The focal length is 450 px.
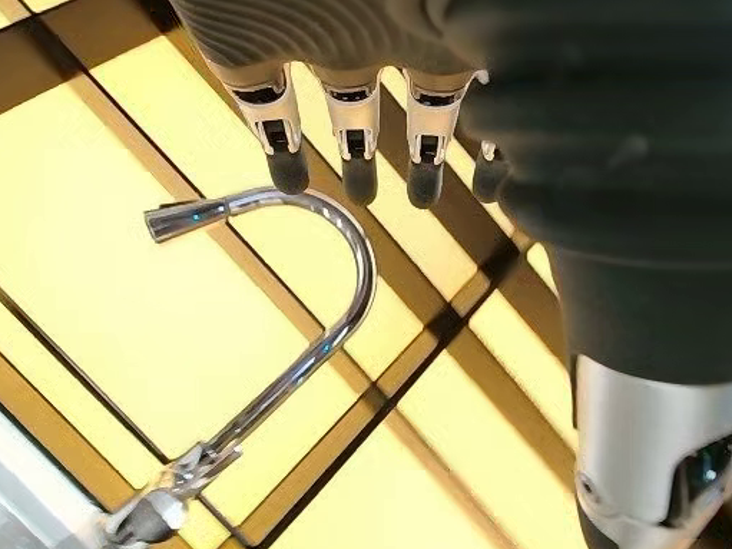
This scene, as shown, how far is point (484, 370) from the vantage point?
27.19 inches

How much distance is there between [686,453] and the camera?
0.214ft

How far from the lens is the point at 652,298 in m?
0.058

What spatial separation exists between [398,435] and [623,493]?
1.920 feet

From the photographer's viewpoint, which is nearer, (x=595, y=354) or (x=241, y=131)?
(x=595, y=354)

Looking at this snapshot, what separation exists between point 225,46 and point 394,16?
0.042 metres

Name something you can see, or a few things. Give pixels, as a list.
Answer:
- faucet (307, 361)

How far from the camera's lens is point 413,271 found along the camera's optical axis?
686 millimetres

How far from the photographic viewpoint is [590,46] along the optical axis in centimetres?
5.0

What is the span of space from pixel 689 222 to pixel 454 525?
699 mm

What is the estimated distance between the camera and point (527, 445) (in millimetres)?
699

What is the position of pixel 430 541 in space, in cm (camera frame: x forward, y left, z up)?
(62.1, -9.2, -37.8)

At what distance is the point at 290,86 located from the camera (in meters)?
0.137

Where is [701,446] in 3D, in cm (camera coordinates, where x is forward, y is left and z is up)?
(6.4, -5.0, -2.6)

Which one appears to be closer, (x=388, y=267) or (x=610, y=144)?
(x=610, y=144)

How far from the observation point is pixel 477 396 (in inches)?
26.74

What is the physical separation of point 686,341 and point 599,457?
2.7 centimetres

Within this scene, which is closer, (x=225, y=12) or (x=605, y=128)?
(x=605, y=128)
